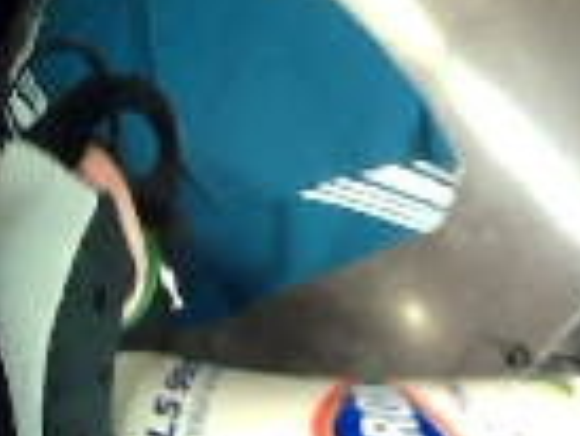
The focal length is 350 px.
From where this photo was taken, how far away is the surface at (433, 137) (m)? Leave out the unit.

0.246

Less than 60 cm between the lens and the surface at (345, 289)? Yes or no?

Yes.

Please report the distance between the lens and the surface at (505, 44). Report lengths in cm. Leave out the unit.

21.8

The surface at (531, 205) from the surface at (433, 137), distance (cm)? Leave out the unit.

13.6

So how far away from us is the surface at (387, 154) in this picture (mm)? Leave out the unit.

258

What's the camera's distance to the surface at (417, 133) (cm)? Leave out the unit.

24.7

